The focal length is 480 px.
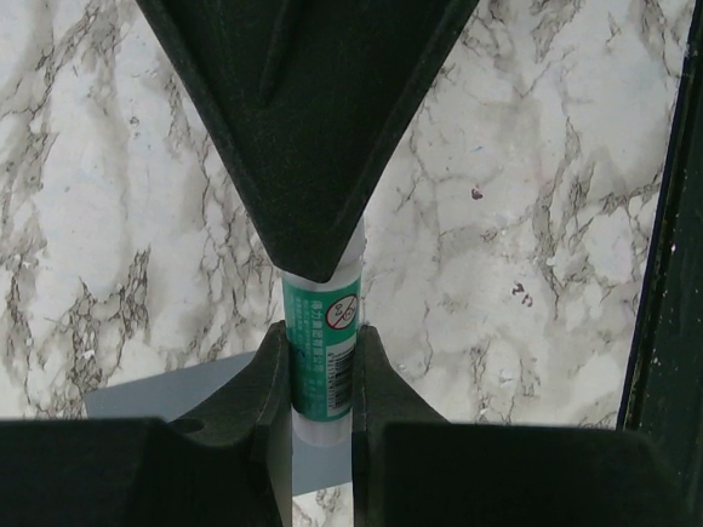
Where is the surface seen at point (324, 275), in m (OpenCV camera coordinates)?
(-0.006, 0.003, 0.100)

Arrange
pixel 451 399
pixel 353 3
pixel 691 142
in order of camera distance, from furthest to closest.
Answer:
pixel 691 142
pixel 451 399
pixel 353 3

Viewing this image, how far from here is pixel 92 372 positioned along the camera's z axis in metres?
0.355

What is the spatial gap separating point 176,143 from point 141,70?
6.9 centimetres

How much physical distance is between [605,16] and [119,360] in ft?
1.554

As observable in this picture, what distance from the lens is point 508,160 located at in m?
0.375

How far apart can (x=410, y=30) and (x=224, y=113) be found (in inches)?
1.31

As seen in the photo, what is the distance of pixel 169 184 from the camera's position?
37.3 cm

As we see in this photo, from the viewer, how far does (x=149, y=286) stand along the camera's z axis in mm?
363

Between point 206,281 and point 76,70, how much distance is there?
205mm

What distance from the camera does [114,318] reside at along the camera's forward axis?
36.0 centimetres

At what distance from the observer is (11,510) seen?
0.030m

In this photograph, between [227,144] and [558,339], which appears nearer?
[227,144]

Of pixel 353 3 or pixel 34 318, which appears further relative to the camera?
pixel 34 318

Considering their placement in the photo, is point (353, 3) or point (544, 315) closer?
point (353, 3)

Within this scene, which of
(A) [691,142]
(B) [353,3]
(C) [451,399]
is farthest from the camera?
(A) [691,142]

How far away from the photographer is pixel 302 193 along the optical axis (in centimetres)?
8.9

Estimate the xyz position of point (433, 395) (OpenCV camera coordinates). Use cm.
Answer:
(6.1, 9.9, 35.2)

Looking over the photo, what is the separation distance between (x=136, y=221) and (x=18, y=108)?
13.6cm

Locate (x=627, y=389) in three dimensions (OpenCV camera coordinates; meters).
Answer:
(0.208, 0.095, 0.353)

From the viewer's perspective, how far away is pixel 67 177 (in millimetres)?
374

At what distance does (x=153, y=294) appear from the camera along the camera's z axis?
362mm

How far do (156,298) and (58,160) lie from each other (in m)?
0.138
